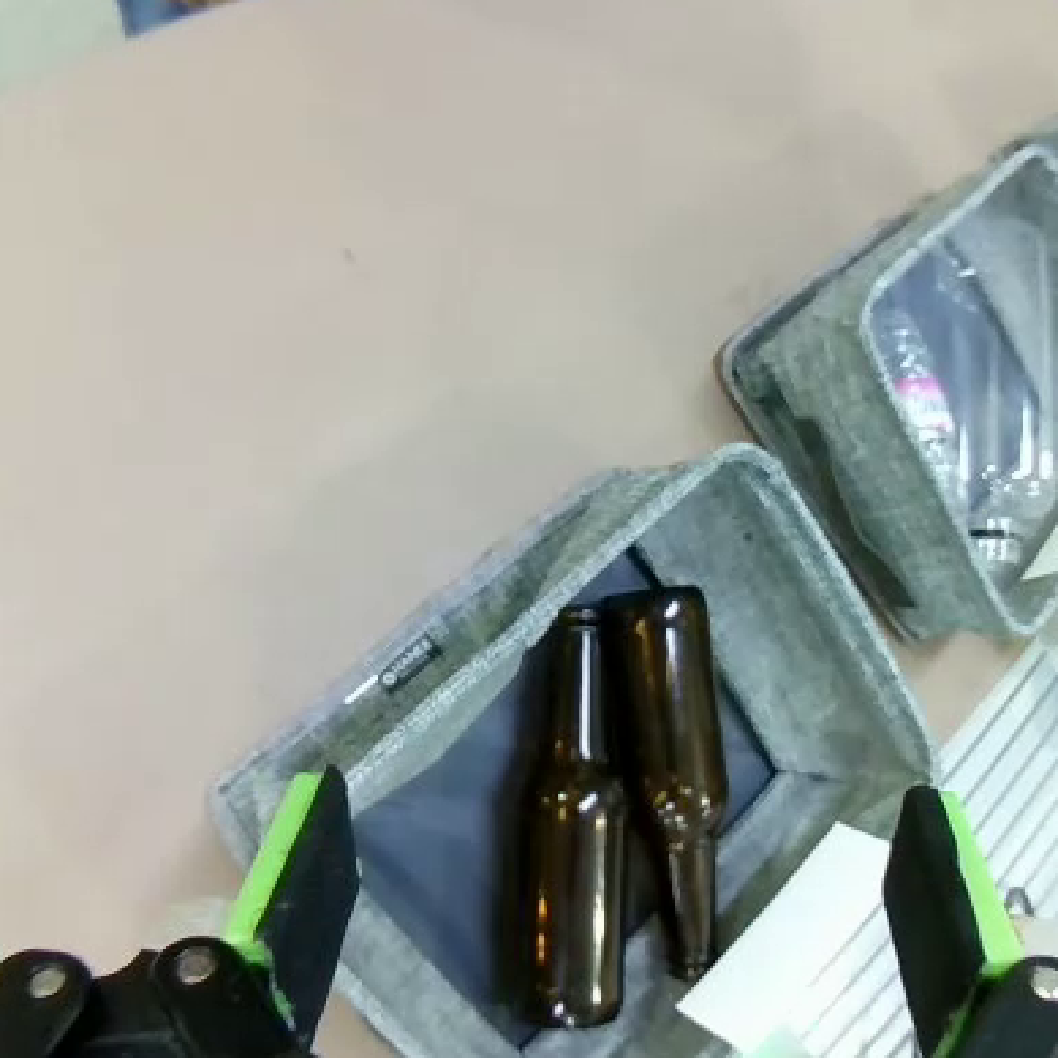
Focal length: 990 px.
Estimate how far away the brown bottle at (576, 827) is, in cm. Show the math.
Real size ≈ 20.5 cm
Edges: (571, 1027), (583, 608)
Size in pixels = √((583 − 571)² + (1027 − 608)²) = 419 px
Depth = focal length × real size / size in pixels = 990 × 20.5 / 419 = 48.4 cm
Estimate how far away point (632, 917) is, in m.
0.489
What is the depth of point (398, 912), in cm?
44.1
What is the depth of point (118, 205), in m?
0.434
